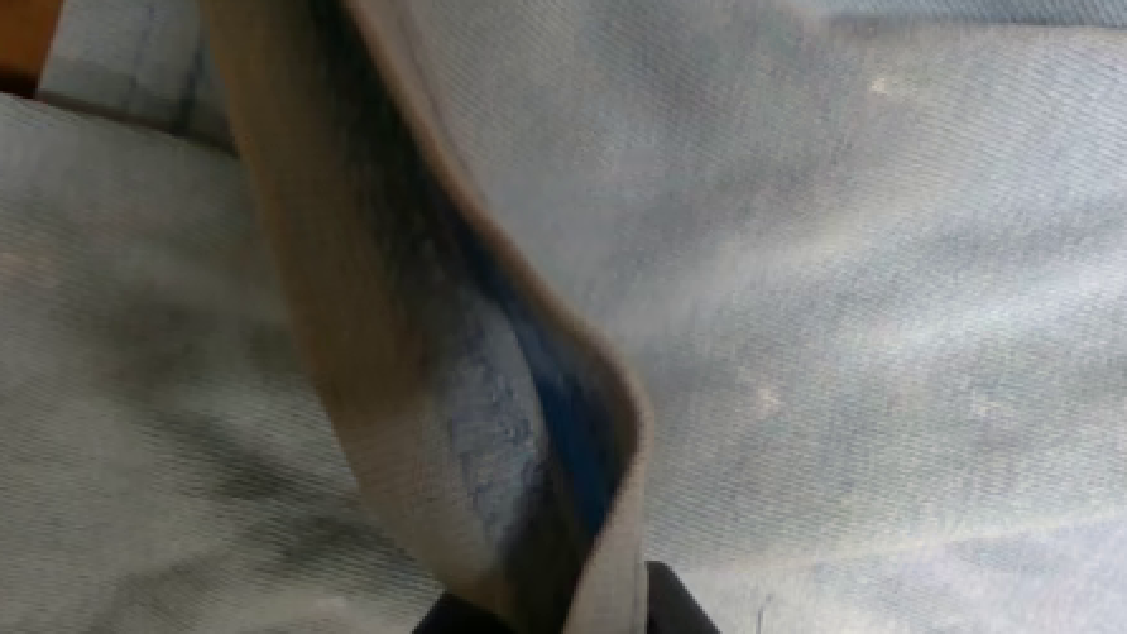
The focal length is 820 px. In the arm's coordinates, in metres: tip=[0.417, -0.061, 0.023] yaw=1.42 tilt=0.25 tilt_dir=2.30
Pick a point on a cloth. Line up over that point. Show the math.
Cloth: pixel (873, 183)
Spot straight below the gripper: (540, 483)
Error right in the image ≈ 0.047 m
Error up in the image ≈ 0.044 m
Image right, in the arm's axes = (cos(yaw), sin(yaw)) = (cos(1.42), sin(1.42)) = (0.150, 0.989)
Image up, in the arm's axes = (-sin(yaw), cos(yaw)) = (-0.989, 0.150)
Move = error right × image right + error up × image up = 0.047 × (0.150, 0.989) + 0.044 × (-0.989, 0.150) = (-0.036, 0.053) m
Target = tip + move = (0.417, -0.061) + (-0.036, 0.053) = (0.381, -0.008) m
Distance to move = √((-0.036)² + 0.053²) = 0.064 m
Lined up before moving (within 0.02 m)? 0.064 ≥ 0.02, so no
